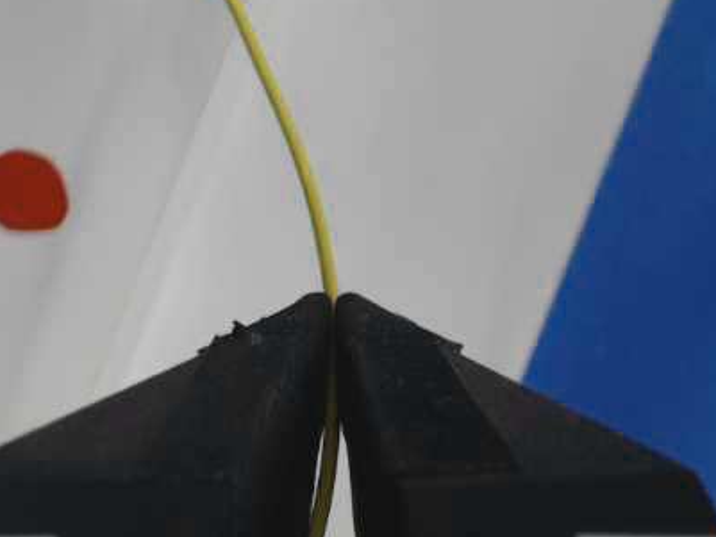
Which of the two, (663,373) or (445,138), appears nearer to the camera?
(445,138)

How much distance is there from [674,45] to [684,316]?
62 mm

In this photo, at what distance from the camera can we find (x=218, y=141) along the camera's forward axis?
0.763ft

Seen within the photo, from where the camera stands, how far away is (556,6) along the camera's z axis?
0.242 metres

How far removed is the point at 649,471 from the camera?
7.9 centimetres

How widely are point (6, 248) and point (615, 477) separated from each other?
159mm

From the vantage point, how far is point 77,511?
7.3 centimetres

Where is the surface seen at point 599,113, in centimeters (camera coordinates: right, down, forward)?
(5.2, -3.3, 24.7)

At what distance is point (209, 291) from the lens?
23.8 centimetres

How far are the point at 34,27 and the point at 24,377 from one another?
0.066m

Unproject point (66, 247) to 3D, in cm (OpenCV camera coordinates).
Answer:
(-5.5, -0.4, 21.4)

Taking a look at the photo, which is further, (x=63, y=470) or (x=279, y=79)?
(x=279, y=79)

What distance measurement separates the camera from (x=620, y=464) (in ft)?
0.267

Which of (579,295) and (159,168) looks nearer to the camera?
(159,168)

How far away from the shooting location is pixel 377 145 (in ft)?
0.786

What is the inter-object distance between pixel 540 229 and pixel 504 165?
0.016 meters

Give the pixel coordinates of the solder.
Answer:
(288, 129)

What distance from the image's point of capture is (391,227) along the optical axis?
0.242 m
